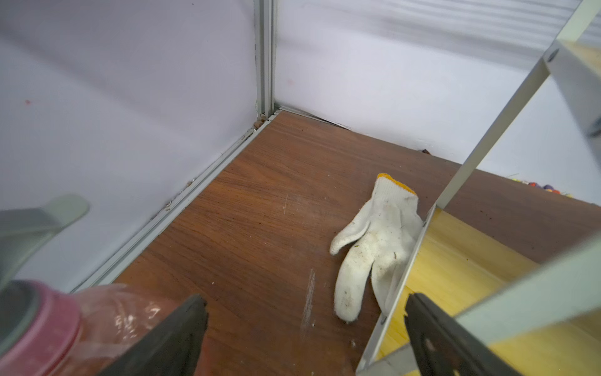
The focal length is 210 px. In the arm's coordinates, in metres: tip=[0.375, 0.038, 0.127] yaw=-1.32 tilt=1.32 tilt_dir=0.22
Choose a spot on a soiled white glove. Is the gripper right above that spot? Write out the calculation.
Soiled white glove: at (377, 247)
Spot straight below the gripper: (285, 365)
Error right in the image ≈ 0.099 m
Error up in the image ≈ 0.099 m
Image right, in the arm's axes = (cos(yaw), sin(yaw)) = (cos(-1.32), sin(-1.32)) = (0.248, -0.969)
Image up, in the arm's axes = (-sin(yaw), cos(yaw)) = (0.969, 0.248)
Move = error right * image right + error up * image up = 0.099 * (0.248, -0.969) + 0.099 * (0.969, 0.248) = (0.120, -0.071) m
Goal = tip + move = (0.375, 0.038) + (0.120, -0.071) = (0.495, -0.033) m
Distance to move = sqrt(0.120^2 + (-0.071)^2) = 0.139 m
Lined up (within 0.02 m)? 0.139 >= 0.02, so no
